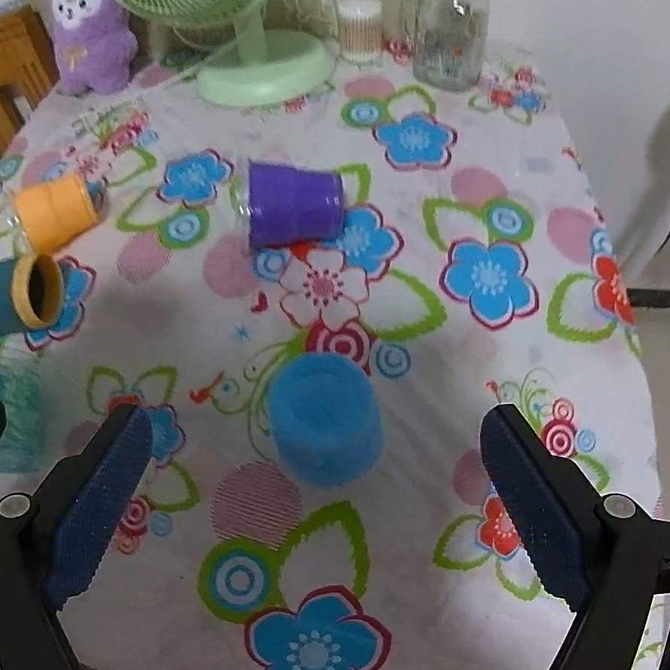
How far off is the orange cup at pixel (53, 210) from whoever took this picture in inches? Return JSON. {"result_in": 14.6}
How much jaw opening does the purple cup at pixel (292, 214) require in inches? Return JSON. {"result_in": 2.9}
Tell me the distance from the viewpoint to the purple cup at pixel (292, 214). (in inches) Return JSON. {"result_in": 13.4}
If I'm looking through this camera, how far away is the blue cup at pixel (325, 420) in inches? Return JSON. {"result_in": 8.7}
